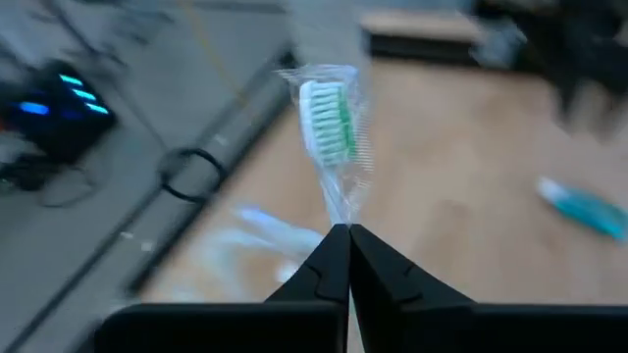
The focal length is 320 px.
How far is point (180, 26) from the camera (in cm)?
300.5
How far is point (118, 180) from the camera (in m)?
1.853
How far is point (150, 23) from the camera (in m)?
3.199
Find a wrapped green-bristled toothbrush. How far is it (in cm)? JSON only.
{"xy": [329, 117], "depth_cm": 11.7}
